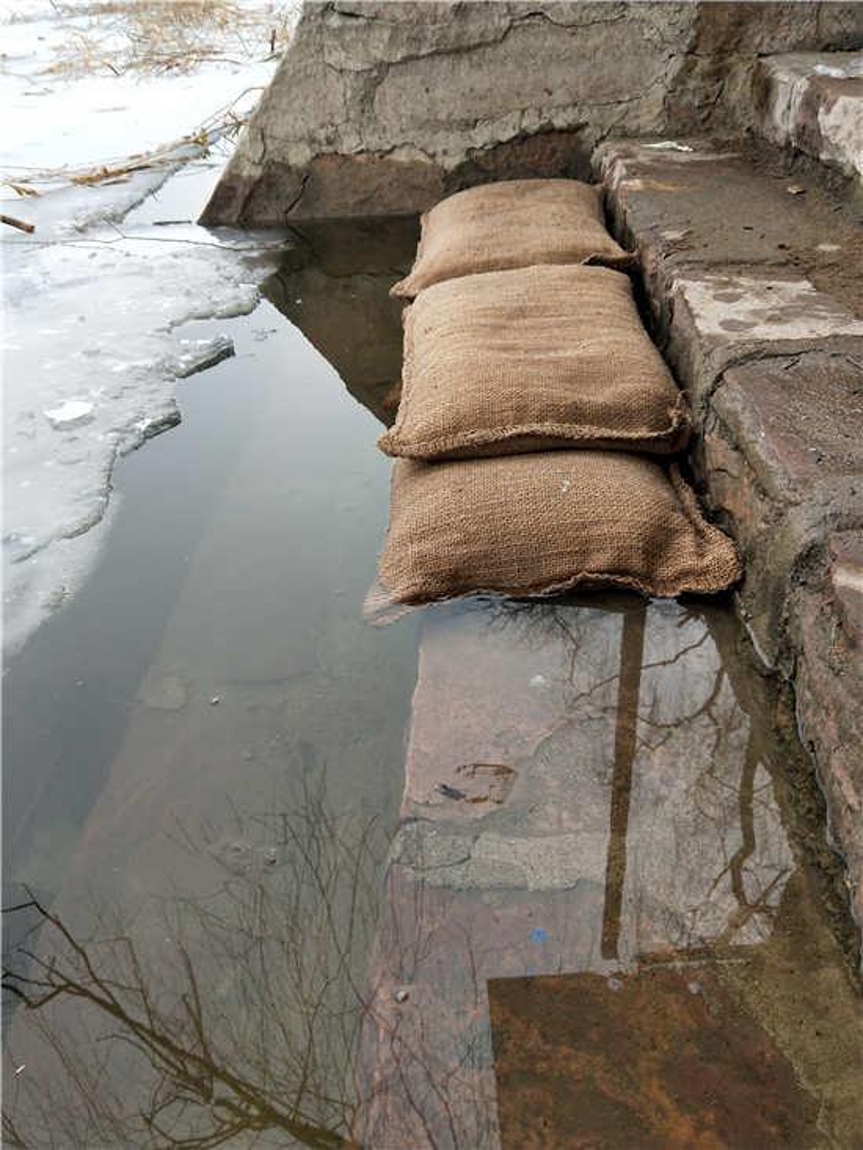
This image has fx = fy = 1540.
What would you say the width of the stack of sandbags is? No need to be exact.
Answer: 0.4 m
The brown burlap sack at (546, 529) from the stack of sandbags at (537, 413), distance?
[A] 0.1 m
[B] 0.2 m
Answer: B
